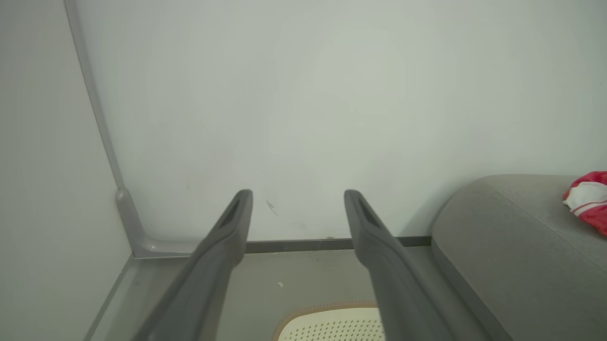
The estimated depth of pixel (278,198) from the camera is 61.8 centimeters.
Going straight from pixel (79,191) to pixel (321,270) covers 58.6 centimeters.
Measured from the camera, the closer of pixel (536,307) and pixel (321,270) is pixel (536,307).
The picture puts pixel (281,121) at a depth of 51.2 centimeters.
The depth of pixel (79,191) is 39.1 centimeters.
